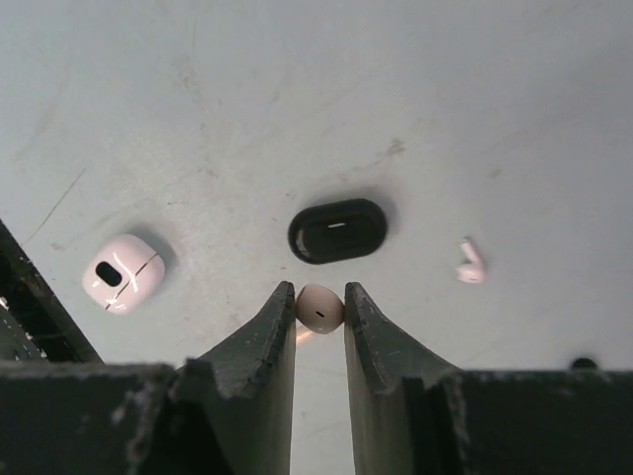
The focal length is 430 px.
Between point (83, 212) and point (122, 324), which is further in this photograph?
point (122, 324)

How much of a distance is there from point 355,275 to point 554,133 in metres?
0.166

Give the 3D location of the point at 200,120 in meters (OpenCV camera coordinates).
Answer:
(-0.077, -0.077, 0.282)

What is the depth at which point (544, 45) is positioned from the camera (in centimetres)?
27.0

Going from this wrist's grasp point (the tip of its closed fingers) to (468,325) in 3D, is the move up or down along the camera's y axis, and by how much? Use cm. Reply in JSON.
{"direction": "down", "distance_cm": 4.8}

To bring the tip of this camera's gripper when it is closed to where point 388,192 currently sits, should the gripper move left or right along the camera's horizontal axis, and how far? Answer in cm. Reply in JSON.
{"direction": "right", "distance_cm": 4.8}

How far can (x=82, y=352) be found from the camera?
1.079ft

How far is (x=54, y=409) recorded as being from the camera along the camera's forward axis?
0.108 ft

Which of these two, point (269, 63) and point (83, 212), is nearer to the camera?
point (269, 63)

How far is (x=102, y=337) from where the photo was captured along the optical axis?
12.62 inches

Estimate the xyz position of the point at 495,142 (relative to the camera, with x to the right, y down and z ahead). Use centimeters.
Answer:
(12.0, -6.4, 28.5)

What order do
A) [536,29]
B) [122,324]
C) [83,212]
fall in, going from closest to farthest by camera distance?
[536,29] < [83,212] < [122,324]

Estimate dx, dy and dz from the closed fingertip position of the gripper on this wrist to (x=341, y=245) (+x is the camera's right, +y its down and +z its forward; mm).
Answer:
(15, -13, 130)

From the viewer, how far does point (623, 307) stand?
31.4cm

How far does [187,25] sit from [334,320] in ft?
0.721

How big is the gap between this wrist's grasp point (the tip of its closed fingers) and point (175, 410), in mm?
116

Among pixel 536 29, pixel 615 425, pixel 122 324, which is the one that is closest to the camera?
pixel 615 425

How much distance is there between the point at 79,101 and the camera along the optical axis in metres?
0.279

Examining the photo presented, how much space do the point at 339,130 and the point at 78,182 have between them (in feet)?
0.596

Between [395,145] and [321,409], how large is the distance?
0.209 m

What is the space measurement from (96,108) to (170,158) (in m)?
0.057

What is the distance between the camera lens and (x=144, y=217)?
0.298 m

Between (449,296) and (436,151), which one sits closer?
(436,151)

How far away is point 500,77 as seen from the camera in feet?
0.902

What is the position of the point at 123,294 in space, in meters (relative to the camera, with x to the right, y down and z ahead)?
(-0.130, 0.038, 0.287)

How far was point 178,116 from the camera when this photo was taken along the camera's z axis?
11.07 inches

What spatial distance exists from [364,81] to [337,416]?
0.251 meters
